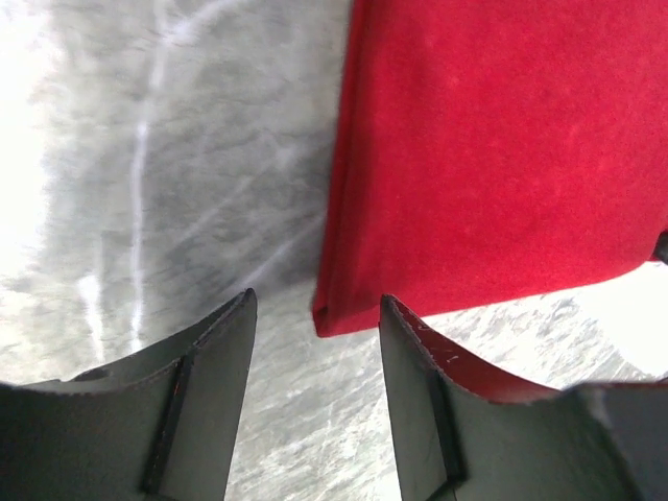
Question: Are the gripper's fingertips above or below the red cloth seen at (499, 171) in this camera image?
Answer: below

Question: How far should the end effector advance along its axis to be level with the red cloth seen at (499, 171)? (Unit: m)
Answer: 0.044

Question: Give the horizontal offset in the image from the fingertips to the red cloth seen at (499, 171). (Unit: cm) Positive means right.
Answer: 7.0

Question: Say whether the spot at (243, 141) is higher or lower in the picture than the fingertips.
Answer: higher

